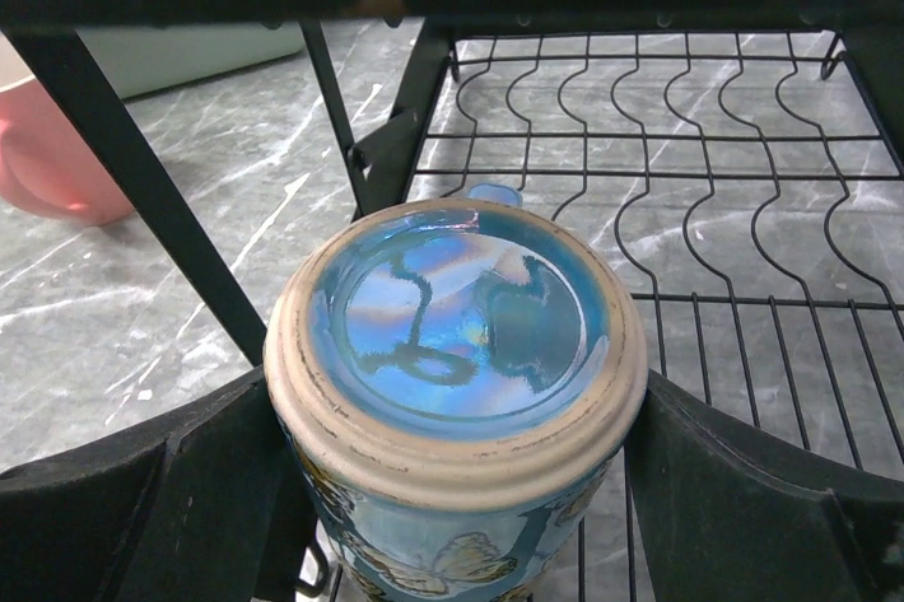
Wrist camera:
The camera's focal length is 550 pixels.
- Scanning the picture left to right like English text, which would you reach first, the mug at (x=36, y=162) or the blue tan-rimmed cup?
- The mug.
- If the box drawn around the mug is expanded until it covers the blue tan-rimmed cup too, which vertical edge of the box stays where it was, the left or right one?
- Left.
